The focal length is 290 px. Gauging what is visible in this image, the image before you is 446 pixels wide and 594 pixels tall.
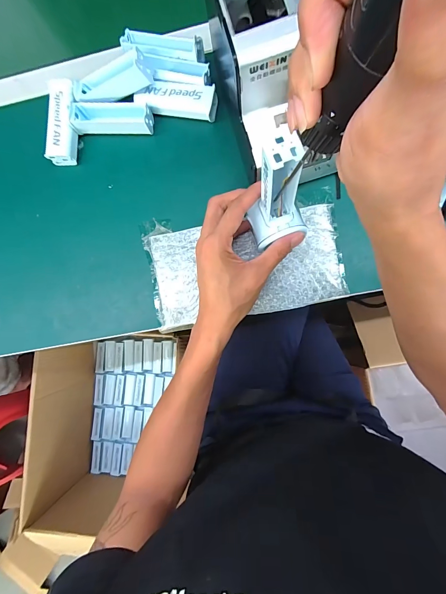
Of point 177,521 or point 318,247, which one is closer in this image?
point 177,521

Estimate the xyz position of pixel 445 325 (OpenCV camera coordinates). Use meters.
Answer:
(0.158, 0.020, 0.208)

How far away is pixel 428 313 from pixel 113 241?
34.8 cm

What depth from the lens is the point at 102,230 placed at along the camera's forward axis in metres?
0.385

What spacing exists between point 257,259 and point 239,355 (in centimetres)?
20.9

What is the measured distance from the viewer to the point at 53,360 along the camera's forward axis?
77.7cm

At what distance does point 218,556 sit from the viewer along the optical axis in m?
0.225

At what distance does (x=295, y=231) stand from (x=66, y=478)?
953mm

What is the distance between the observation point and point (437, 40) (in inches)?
2.54

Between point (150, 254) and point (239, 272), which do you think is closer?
point (239, 272)

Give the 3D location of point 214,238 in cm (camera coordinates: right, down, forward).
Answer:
(-0.9, -5.8, 28.9)

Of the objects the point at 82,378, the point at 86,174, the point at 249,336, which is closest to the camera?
the point at 86,174

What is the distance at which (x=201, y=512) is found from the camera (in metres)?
0.283

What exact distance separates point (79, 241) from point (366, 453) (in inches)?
16.89

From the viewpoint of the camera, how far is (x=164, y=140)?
15.24 inches

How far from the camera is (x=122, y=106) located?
0.375 m

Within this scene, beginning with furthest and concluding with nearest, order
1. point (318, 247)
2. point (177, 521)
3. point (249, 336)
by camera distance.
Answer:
point (249, 336), point (318, 247), point (177, 521)

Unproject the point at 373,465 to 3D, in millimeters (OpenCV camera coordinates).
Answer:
(153, 171, 298)

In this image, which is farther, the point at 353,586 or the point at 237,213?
the point at 237,213

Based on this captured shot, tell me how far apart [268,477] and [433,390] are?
0.183 metres

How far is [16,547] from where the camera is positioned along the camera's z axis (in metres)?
1.076

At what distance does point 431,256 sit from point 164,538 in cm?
31.1

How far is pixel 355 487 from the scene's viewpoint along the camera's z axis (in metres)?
0.271
